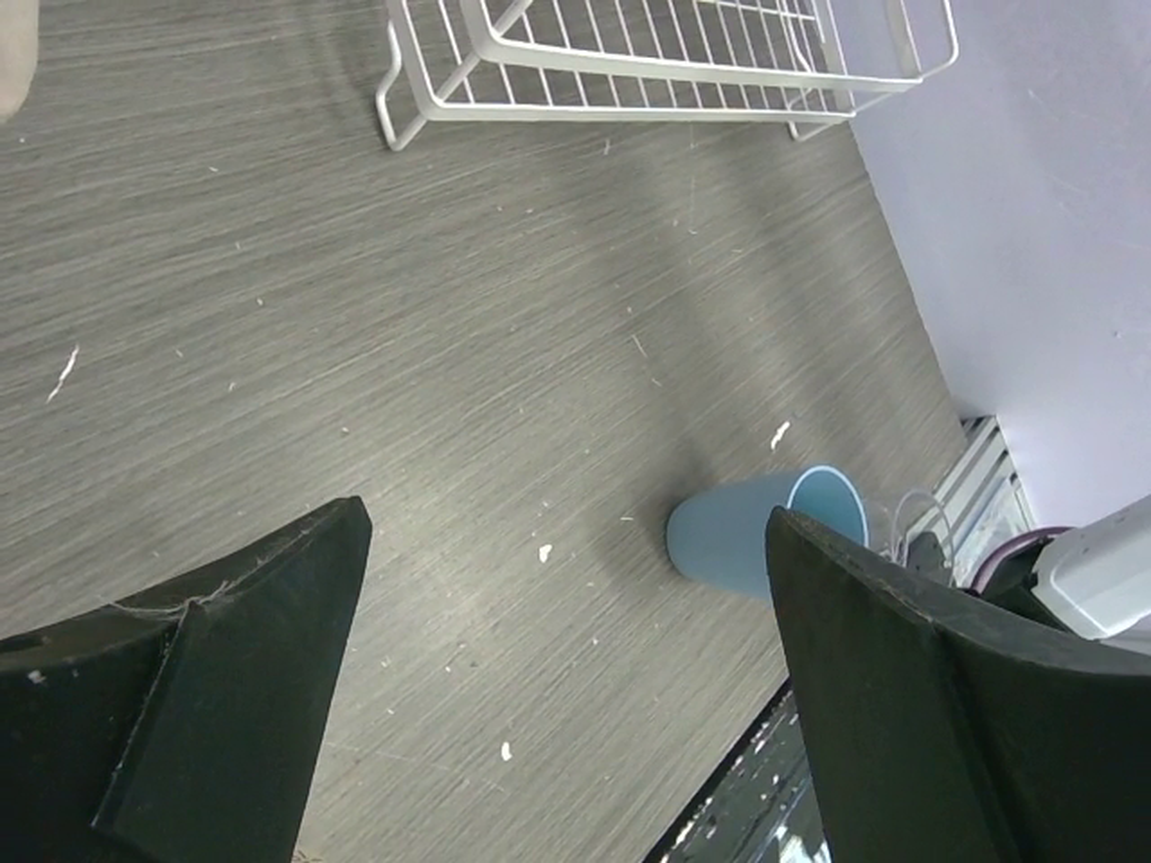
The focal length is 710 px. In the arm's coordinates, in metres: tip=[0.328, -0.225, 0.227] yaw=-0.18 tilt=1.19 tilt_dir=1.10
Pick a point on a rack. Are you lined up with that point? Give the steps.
Rack: at (578, 62)
Where the gripper would land if lowered vertically: (293, 549)
Error right in the image ≈ 0.075 m
Error up in the image ≈ 0.217 m
Image right, in the arm's axes = (cos(yaw), sin(yaw)) = (cos(-0.18), sin(-0.18)) = (0.984, -0.179)
Image up, in the arm's axes = (-sin(yaw), cos(yaw)) = (0.179, 0.984)
Move = error right · image right + error up · image up = 0.075 · (0.984, -0.179) + 0.217 · (0.179, 0.984) = (0.113, 0.200) m
New position = tip + move = (0.328, -0.225) + (0.113, 0.200) = (0.441, -0.025) m
Length of the move = √(0.113² + 0.200²) = 0.230 m
Lined up (within 0.02 m)? 0.230 ≥ 0.02, so no
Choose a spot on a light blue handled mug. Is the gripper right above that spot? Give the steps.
Light blue handled mug: at (716, 547)
Where the gripper would land if lowered vertically: (293, 549)
Error right in the image ≈ 0.228 m
Error up in the image ≈ 0.007 m
Image right, in the arm's axes = (cos(yaw), sin(yaw)) = (cos(-0.18), sin(-0.18)) = (0.984, -0.179)
Image up, in the arm's axes = (-sin(yaw), cos(yaw)) = (0.179, 0.984)
Move = error right · image right + error up · image up = 0.228 · (0.984, -0.179) + 0.007 · (0.179, 0.984) = (0.226, -0.034) m
New position = tip + move = (0.328, -0.225) + (0.226, -0.034) = (0.554, -0.259) m
Length of the move = √(0.226² + (-0.034)²) = 0.229 m
Lined up (within 0.02 m)? 0.229 ≥ 0.02, so no
